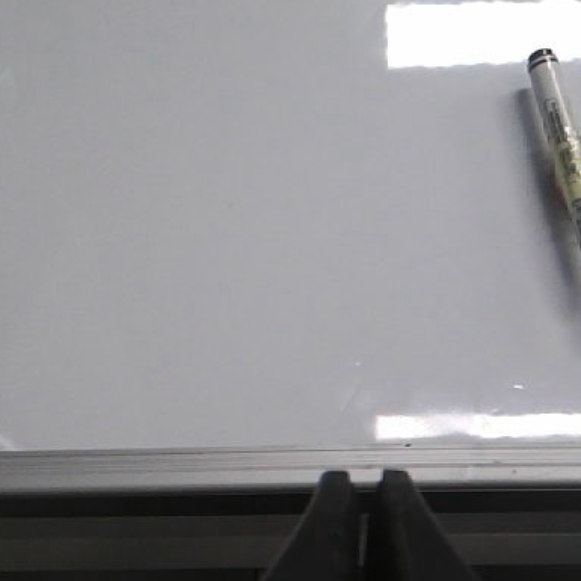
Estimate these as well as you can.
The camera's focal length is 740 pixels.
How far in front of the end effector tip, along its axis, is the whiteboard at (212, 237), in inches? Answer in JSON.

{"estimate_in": 10.1}

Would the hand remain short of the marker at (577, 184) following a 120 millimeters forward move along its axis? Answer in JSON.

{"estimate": true}

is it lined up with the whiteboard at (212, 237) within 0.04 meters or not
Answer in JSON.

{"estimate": false}

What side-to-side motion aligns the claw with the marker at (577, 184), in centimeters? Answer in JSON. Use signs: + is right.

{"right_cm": 10.3}

